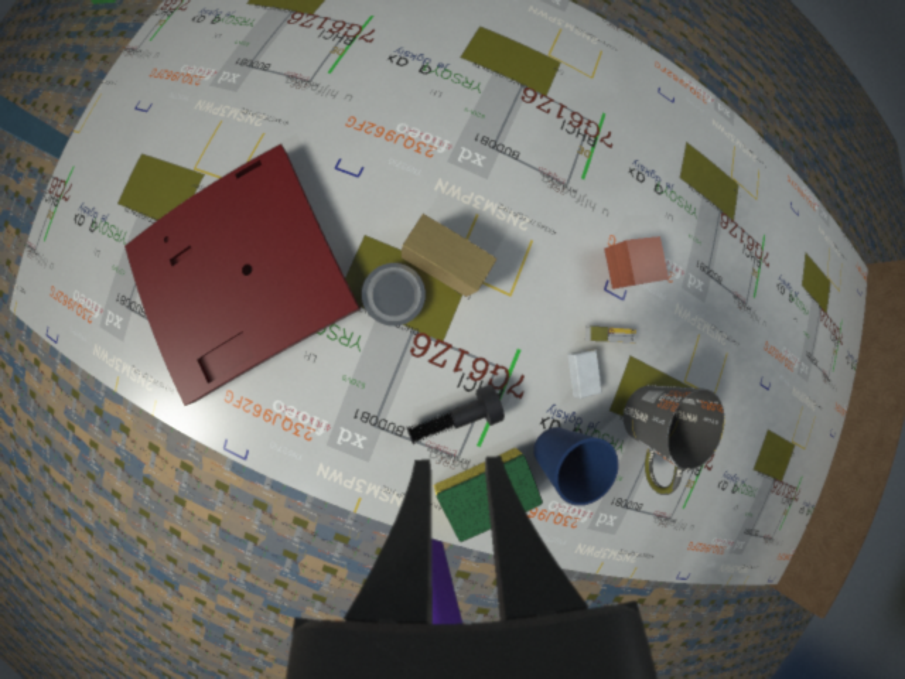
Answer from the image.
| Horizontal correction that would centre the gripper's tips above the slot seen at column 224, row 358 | 191 millimetres |
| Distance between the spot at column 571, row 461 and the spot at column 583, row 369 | 99 millimetres |
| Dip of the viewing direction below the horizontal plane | 82 deg |
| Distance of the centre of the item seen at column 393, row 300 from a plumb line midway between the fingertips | 85 millimetres |
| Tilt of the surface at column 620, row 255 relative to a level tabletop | 90 deg |
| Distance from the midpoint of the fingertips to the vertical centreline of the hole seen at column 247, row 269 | 197 millimetres |
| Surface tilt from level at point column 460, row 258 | 0 deg |
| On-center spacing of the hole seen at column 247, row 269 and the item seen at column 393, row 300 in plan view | 143 millimetres |
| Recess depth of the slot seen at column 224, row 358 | 7 millimetres |
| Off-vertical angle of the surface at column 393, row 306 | 90 deg |
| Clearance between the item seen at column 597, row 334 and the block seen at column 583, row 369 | 9 millimetres |
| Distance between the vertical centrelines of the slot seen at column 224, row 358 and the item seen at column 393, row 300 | 175 millimetres |
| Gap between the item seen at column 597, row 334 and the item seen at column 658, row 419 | 54 millimetres |
